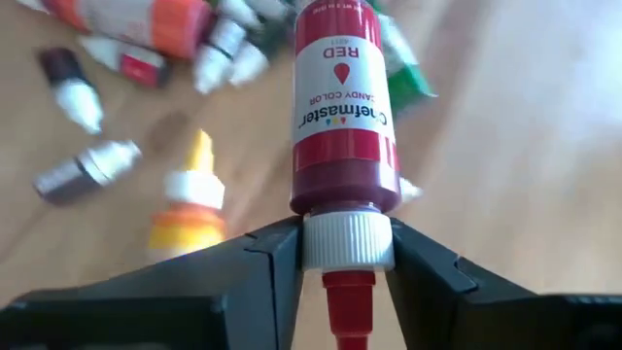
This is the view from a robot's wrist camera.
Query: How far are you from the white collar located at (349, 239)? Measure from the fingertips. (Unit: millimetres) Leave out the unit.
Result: 25
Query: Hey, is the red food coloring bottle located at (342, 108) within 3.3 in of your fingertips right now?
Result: yep
